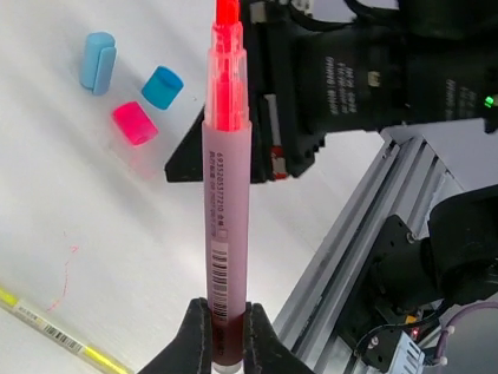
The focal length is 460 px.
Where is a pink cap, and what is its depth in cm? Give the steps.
Location: (129, 116)
Endpoints: (121, 105), (147, 140)
Apparent span = √((147 - 121)² + (140 - 105)²) = 44 px
True span ≈ 3.4 cm
Depth = focal length × true span / apparent span = 460 × 3.4 / 44 = 35.5 cm
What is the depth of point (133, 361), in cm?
30.5
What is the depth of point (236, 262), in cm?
12.0
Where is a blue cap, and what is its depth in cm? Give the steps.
Location: (163, 86)
Endpoints: (150, 103), (174, 72)
Apparent span = √((174 - 150)² + (103 - 72)²) = 39 px
True span ≈ 3.4 cm
Depth = focal length × true span / apparent span = 460 × 3.4 / 39 = 40.1 cm
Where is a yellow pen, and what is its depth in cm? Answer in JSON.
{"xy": [21, 308], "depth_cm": 27.2}
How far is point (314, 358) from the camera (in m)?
0.40
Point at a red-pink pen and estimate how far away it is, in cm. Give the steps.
Location: (227, 128)
Endpoints: (204, 180), (249, 180)
Apparent span = 249 - 204 = 45 px
True span ≈ 1.0 cm
Depth = focal length × true span / apparent span = 460 × 1.0 / 45 = 10.2 cm
